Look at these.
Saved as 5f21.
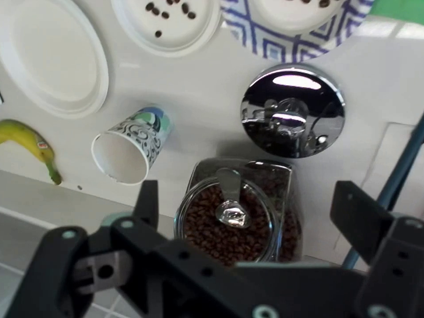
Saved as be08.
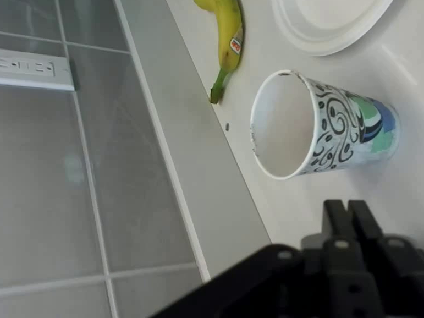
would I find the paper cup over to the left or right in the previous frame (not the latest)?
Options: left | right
left
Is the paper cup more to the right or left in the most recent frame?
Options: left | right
right
